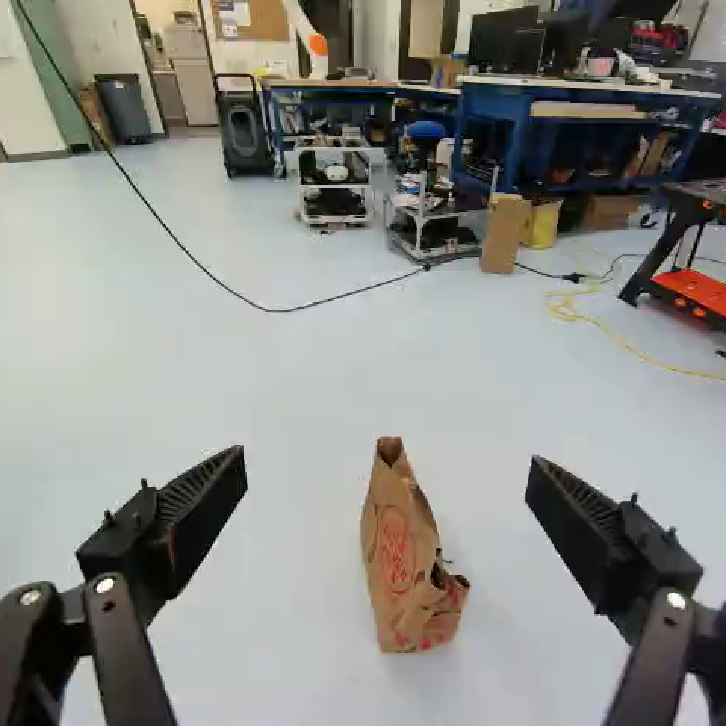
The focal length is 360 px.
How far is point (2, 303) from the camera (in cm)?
190.9
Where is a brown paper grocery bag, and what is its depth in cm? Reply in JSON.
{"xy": [409, 560], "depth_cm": 74.4}
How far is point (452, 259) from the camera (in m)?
2.501
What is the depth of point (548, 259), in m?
2.572
